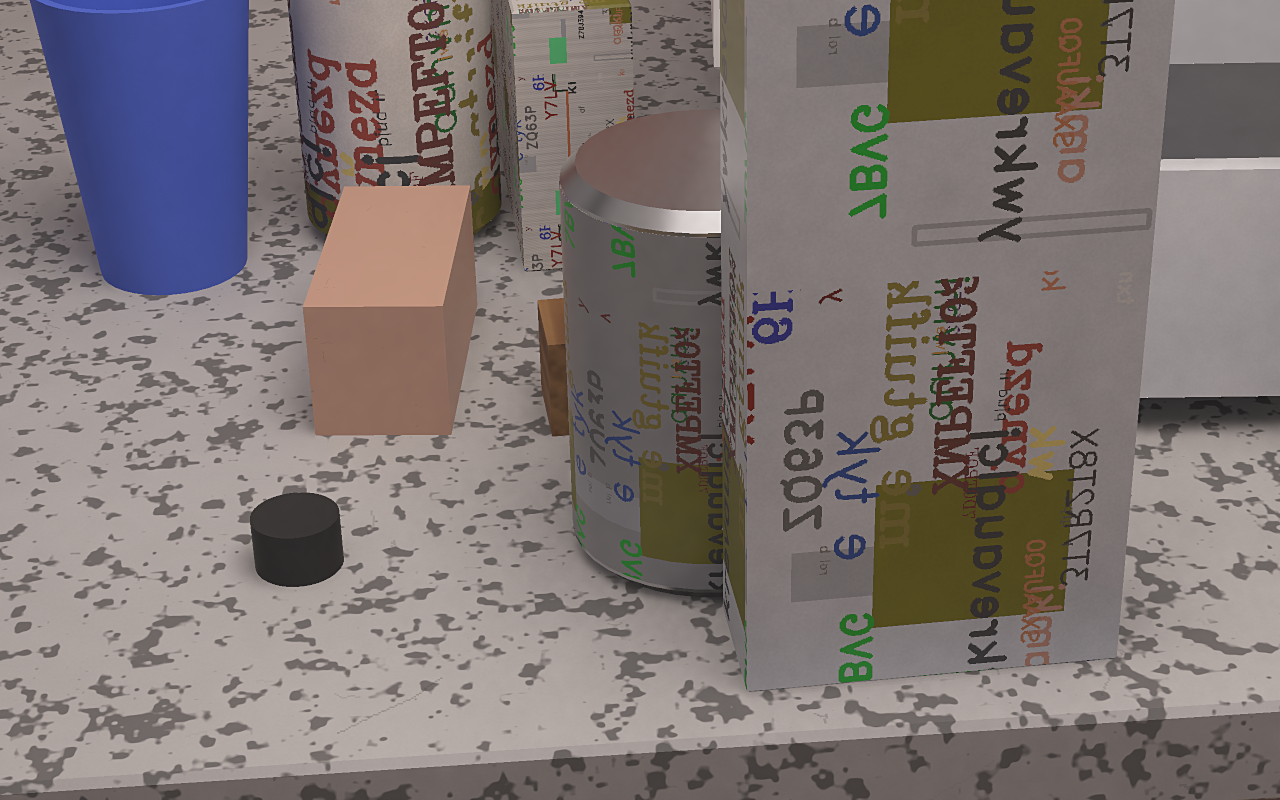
the cap est. width = 23 millimetres
camera-to-block at pixel (392, 311) distance = 684 millimetres
